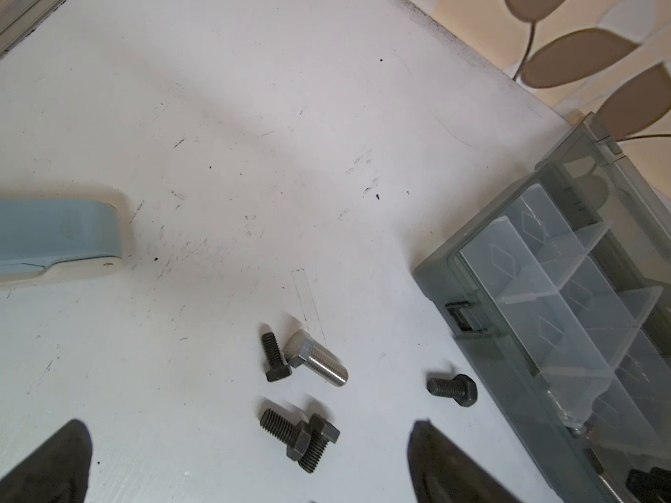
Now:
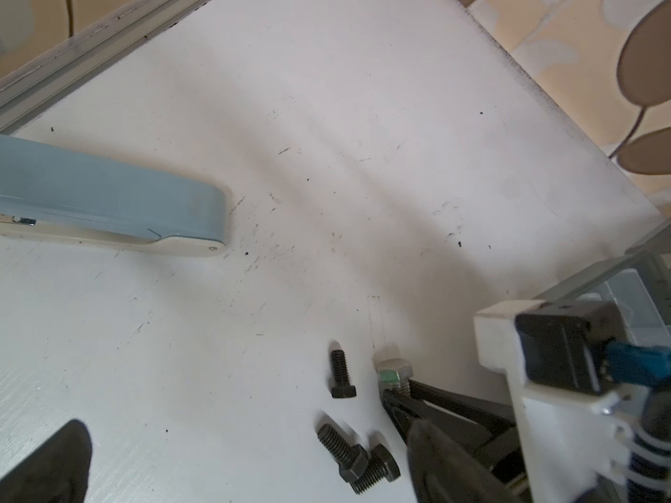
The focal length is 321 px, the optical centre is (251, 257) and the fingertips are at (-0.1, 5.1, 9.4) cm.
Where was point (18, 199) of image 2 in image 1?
out of view
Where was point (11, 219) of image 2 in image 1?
out of view
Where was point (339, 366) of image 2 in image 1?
[270, 348]
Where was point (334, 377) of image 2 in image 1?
[268, 361]
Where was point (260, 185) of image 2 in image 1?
[159, 185]
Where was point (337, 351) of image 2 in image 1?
[267, 334]
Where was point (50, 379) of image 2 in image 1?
out of view
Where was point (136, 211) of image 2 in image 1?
out of view
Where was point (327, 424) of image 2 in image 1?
[268, 409]
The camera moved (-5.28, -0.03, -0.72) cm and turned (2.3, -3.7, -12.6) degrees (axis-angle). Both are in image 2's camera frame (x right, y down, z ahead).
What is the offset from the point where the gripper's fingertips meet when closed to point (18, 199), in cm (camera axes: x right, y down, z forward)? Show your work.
Match in image 1: out of view, so can't triangulate
Depth ≈ 16.5 cm
Right of the camera ≈ -12.0 cm
Down from the camera ≈ -2.8 cm
Offset = (right, down, depth) - fingertips = (-12.0, -2.8, 16.5) - (-0.1, 5.1, 9.4) = (-11.9, -7.9, 7.1) cm
Would the fingertips close on that exact spot? no
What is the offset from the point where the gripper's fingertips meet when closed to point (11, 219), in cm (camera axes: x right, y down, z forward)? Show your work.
Match in image 1: out of view, so can't triangulate
Depth ≈ 20.5 cm
Right of the camera = (x - centre x) * depth / focal length = (11 - 251) * 20.5 / 321 = -15.3 cm
Down from the camera = (y - centre y) * depth / focal length = (219 - 257) * 20.5 / 321 = -2.4 cm
Offset = (right, down, depth) - fingertips = (-15.3, -2.4, 20.5) - (-0.1, 5.1, 9.4) = (-15.2, -7.5, 11.1) cm
Would the fingertips close on that exact spot? no
